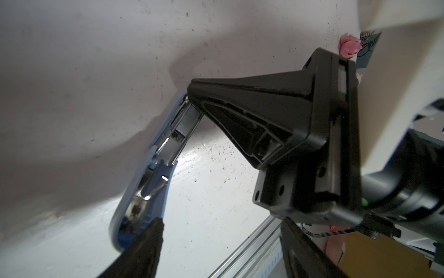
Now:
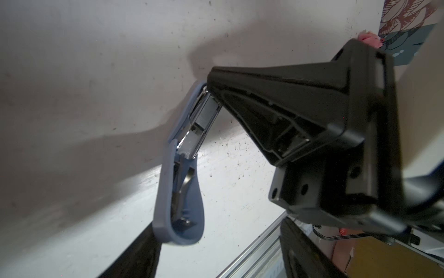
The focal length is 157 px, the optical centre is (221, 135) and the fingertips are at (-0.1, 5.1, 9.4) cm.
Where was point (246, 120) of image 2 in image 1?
[227, 127]
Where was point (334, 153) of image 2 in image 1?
[305, 155]
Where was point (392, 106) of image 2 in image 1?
[353, 109]
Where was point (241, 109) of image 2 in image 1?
[221, 117]
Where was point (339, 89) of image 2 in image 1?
[304, 96]
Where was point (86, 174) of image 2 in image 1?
[64, 186]
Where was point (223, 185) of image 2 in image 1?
[209, 189]
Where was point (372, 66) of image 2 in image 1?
[335, 72]
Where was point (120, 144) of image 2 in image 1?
[99, 154]
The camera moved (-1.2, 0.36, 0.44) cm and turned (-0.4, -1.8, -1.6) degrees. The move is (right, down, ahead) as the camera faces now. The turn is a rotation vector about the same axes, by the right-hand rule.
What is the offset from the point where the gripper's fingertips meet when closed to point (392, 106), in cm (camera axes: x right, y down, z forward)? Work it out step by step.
Same point in image 1: (353, 109)
Lens distortion: small
Without the rotation = (353, 109) rotated by (0.4, 1.8, 1.6) degrees = (363, 111)
Shift in x = 363 − 392 = -29 px
Pixels from centre = 363 − 221 = 142 px
Depth = (focal length × move right − pixels from centre × move ahead) ÷ shift = (157 × (-1.2) − 142 × 0.44) ÷ (-29) = (-188.4 − 62.48) ÷ (-29) = -250.88 ÷ (-29) = 8.7 cm
Right of the camera = (x − centre x) × depth ÷ focal length = (392 − 221) × 8.7 ÷ 157 = 9.5 cm
Down from the camera = (y − centre y) × depth ÷ focal length = (106 − 135) × 8.7 ÷ 157 = -1.6 cm
From the fingertips = (right, down, depth) − fingertips = (9.5, -1.6, 8.7) − (-0.1, 5.1, 9.4) = (9.6, -6.7, -0.7) cm
Between the fingers? no
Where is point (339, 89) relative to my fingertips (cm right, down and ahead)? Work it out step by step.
Same point in image 1: (304, 96)
Lens distortion: small
Without the rotation = (304, 96) rotated by (0.4, 1.8, 1.6) degrees = (312, 97)
Shift in x = 312 − 339 = -27 px
Pixels from centre = 312 − 221 = 91 px
Depth = (focal length × move right − pixels from centre × move ahead) ÷ shift = (157 × (-1.2) − 91 × 0.44) ÷ (-27) = (-188.4 − 40.04) ÷ (-27) = -228.44 ÷ (-27) = 8.5 cm
Right of the camera ≈ 6.4 cm
Down from the camera ≈ -2.3 cm
From the fingertips = (right, down, depth) − fingertips = (6.4, -2.3, 8.5) − (-0.1, 5.1, 9.4) = (6.5, -7.4, -0.9) cm
Between the fingers? no
